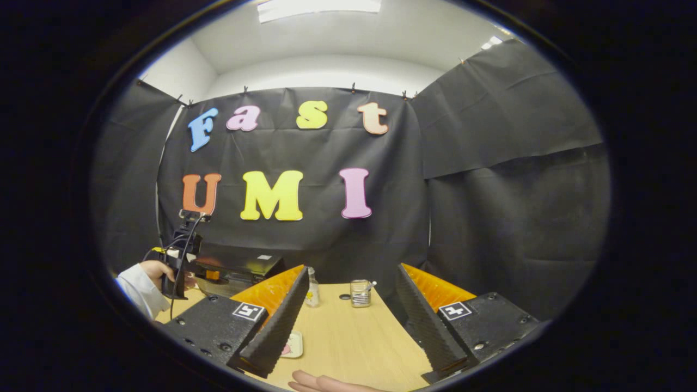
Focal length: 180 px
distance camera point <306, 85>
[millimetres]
From the lens, point <306, 85> is about 1021 mm away.
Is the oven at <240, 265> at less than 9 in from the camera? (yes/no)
No
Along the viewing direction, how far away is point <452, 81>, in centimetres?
Measured from the camera, point <452, 81> is 69.3 cm away.
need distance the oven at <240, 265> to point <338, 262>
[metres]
The distance separating the oven at <240, 265> and point <338, 262> is roughly 0.534 m.
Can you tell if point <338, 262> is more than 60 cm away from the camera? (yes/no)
Yes
